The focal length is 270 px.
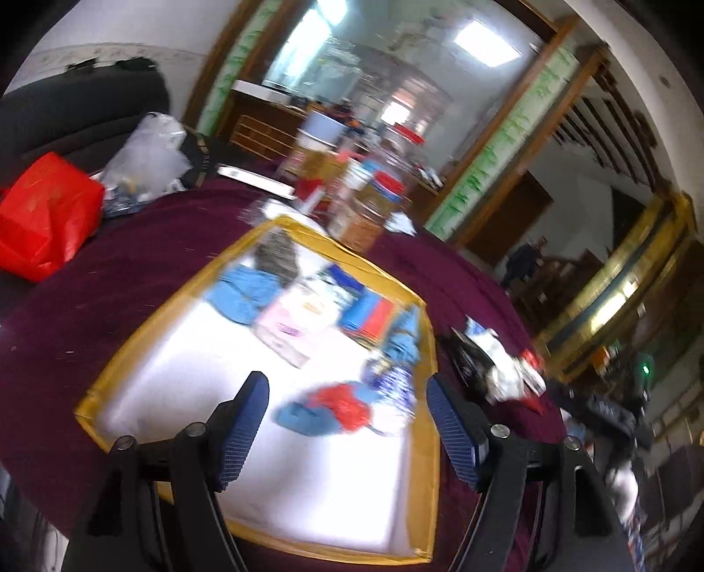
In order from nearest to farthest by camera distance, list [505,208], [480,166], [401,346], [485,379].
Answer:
1. [401,346]
2. [485,379]
3. [480,166]
4. [505,208]

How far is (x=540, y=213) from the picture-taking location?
3.867 m

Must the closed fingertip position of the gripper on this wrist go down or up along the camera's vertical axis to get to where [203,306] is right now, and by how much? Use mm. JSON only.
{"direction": "up", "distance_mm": 32}

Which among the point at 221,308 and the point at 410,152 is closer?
the point at 221,308

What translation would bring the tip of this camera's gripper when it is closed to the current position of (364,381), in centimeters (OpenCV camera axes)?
(1.7, 4.2, 12.6)

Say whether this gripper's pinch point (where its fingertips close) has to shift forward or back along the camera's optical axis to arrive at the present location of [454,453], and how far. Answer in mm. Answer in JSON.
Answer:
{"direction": "back", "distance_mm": 48}

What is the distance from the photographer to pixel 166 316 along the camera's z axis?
0.507 feet

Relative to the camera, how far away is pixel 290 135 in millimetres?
1094

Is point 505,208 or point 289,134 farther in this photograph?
point 505,208

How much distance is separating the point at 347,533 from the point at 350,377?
0.475 feet

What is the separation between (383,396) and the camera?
0.733ft

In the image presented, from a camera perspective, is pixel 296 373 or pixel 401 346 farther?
pixel 401 346

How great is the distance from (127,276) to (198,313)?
0.081 metres

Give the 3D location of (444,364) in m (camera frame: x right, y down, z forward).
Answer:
(0.134, 0.084, 0.352)

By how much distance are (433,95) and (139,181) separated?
4.472 ft

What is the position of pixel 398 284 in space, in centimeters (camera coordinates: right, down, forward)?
(6.8, -2.5, 35.8)

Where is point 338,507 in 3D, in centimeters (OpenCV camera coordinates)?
(-0.7, 14.6, 15.4)

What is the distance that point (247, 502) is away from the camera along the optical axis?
0.128 m

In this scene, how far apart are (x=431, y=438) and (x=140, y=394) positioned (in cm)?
22.7

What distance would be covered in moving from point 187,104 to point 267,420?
1.695 m

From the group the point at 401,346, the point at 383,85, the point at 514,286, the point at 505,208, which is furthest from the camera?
the point at 505,208

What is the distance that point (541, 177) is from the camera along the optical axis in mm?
3543

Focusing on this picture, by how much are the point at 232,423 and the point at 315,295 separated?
0.200 metres

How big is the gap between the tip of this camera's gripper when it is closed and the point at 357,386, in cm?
7.8

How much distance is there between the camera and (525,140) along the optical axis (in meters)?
1.052

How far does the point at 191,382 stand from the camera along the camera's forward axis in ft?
0.540

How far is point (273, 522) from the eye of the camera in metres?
0.125
